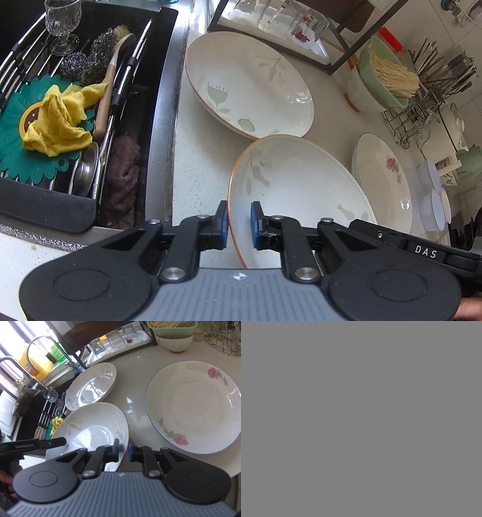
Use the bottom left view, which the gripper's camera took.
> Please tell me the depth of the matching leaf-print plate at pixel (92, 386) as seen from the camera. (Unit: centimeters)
35.0 centimeters
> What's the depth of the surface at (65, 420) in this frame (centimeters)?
21.5 centimeters
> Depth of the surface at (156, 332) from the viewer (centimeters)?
22.5 centimeters
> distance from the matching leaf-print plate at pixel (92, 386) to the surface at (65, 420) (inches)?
6.8 inches
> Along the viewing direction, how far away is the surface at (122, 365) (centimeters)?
34.6 centimeters
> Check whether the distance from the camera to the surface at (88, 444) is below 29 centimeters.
yes
